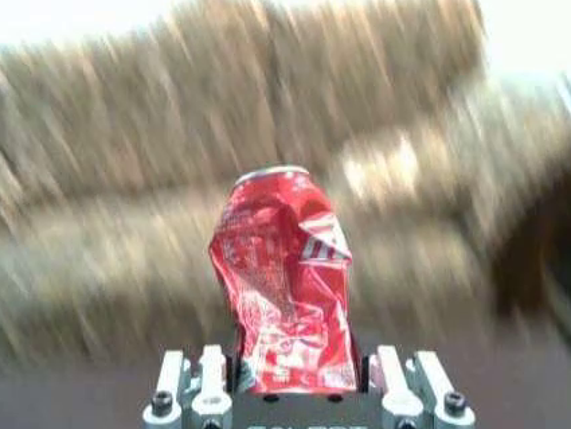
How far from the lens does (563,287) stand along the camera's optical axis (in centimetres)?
107.2

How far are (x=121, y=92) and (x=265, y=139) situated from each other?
0.58m

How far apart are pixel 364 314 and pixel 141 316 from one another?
56.2 cm

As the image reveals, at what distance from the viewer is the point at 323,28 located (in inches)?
62.42

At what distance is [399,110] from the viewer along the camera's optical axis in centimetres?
156.3

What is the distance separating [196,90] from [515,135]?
1071 mm

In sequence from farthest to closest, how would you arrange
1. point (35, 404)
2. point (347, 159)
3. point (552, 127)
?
point (347, 159), point (552, 127), point (35, 404)

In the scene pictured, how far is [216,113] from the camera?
5.373 ft

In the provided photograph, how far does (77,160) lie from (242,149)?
65.7cm

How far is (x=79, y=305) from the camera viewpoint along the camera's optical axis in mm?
1145

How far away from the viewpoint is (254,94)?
1.63m

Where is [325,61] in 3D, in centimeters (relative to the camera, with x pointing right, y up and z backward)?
(14.4, 41.7, -157.9)

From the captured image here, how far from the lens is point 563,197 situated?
3.364 ft

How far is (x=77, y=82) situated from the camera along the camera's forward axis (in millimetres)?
1669

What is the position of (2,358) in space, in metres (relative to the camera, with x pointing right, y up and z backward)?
(-0.735, -0.279, -1.108)

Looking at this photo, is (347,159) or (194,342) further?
(347,159)

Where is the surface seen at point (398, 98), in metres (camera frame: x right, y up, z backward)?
(0.398, 0.309, -1.561)

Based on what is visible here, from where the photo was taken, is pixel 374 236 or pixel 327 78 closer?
pixel 374 236

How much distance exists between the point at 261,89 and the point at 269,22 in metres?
0.18

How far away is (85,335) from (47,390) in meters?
0.42

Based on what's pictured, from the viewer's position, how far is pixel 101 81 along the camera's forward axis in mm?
1666

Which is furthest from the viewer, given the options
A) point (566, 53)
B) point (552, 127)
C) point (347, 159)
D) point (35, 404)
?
point (566, 53)

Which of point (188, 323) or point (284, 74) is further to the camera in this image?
point (284, 74)
